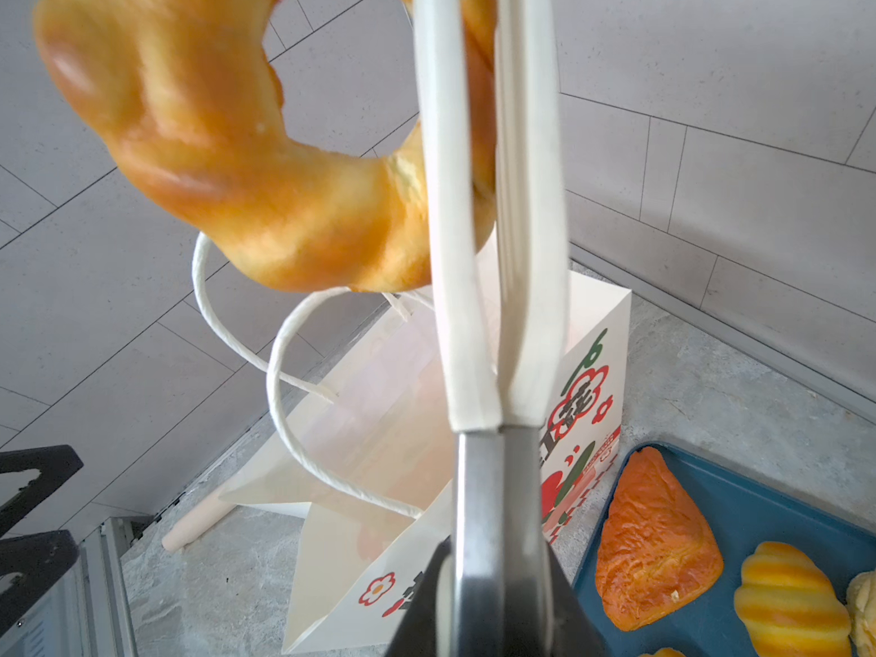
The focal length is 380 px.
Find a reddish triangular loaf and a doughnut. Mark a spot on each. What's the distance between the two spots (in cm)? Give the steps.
Reddish triangular loaf: pixel (654, 545), depth ≈ 31.7 cm
Doughnut: pixel (209, 146), depth ≈ 9.7 cm
Gap in the image plane ≈ 29.3 cm
Depth gap = 31.7 − 9.7 = 22.0 cm
Straight-line distance = √(gap in the image plane² + depth gap²) = √(29.3² + 22.0²) = 36.6 cm
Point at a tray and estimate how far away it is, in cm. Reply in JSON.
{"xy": [784, 510], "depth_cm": 34.0}
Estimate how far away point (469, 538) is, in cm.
6.4
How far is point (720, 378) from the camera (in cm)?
41.5
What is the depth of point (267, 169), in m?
0.104
